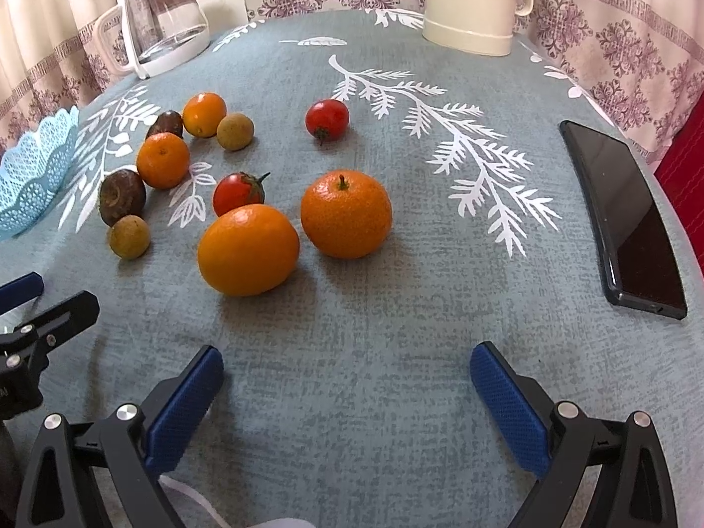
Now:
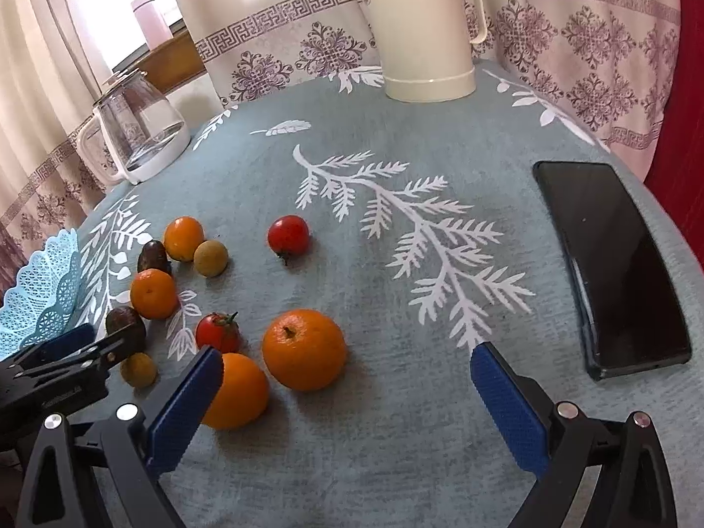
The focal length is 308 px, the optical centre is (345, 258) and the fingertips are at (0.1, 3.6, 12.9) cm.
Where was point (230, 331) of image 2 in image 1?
[257, 192]
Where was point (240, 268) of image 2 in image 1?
[266, 145]
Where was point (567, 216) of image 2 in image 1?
[590, 166]
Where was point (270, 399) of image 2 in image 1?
[295, 268]
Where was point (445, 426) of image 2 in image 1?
[484, 315]
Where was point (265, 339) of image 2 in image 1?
[308, 193]
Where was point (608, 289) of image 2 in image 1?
[622, 236]
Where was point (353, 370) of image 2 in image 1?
[391, 246]
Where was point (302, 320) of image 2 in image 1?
[355, 176]
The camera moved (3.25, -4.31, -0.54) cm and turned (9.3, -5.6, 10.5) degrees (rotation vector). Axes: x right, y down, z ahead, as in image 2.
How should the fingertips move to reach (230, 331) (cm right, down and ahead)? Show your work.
Same point in image 1: (257, 192)
Lens distortion: too large to triangulate
Depth by eye ≈ 16.3 cm
Right of the camera ≈ -6.6 cm
Down from the camera ≈ 4.1 cm
Offset = (right, down, depth) - fingertips = (-6.6, 4.1, 16.3) - (0.1, 3.6, 12.9) = (-6.7, 0.5, 3.4) cm
Is that point where the fingertips would close? no
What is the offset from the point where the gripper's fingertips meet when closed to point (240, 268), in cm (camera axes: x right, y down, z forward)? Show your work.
Same point in image 1: (266, 145)
Lens distortion: too large to triangulate
Depth by eye ≈ 21.8 cm
Right of the camera ≈ -7.8 cm
Down from the camera ≈ 0.8 cm
Offset = (right, down, depth) - fingertips = (-7.8, 0.8, 21.8) - (0.1, 3.6, 12.9) = (-7.9, -2.8, 8.9) cm
Is that point where the fingertips would close? no
